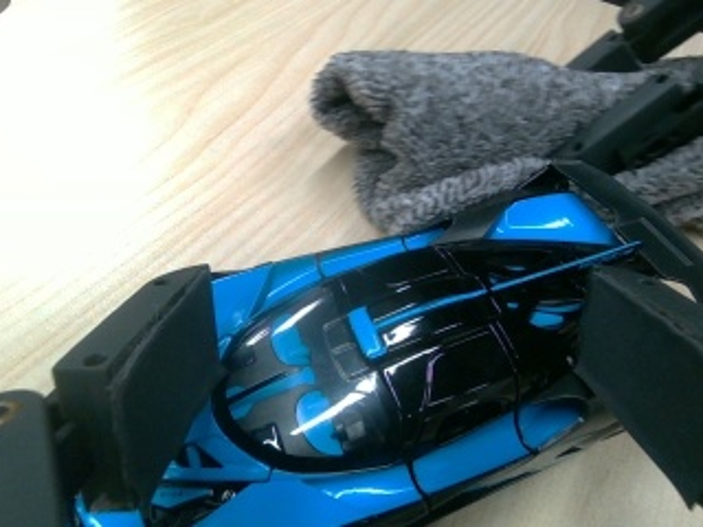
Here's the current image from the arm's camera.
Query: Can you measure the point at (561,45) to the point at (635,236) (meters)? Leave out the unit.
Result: 0.189
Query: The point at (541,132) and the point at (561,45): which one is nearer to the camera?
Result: point at (541,132)
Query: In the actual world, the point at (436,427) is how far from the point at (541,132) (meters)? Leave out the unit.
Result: 0.093
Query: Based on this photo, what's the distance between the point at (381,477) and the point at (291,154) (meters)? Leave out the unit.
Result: 0.128
